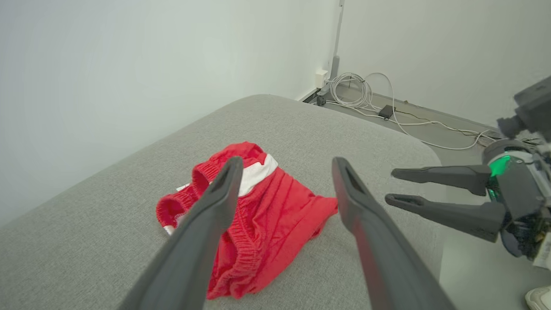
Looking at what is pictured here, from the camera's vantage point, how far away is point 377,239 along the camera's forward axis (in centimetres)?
6.5

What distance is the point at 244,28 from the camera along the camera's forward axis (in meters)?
0.706

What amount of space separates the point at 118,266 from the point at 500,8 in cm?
135.4

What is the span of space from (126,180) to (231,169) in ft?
1.004

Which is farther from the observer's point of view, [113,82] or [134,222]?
[113,82]

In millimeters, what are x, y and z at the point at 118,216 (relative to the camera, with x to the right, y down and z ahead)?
(-191, 75, 271)

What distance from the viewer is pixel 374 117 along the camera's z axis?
3.746ft

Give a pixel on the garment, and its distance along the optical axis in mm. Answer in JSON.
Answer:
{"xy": [279, 209], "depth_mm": 235}

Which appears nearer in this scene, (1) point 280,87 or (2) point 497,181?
(2) point 497,181

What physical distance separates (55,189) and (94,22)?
0.325 meters

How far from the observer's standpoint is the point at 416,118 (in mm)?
1132

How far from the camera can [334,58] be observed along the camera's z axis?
130.6 cm

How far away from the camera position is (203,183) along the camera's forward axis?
0.227 m

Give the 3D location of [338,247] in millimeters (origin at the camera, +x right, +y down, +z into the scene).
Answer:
(72, 105, 251)

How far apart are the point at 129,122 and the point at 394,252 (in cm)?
58.6

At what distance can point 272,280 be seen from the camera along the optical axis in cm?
21.8

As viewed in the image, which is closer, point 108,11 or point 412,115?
point 108,11

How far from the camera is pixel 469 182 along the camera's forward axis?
19.2 centimetres
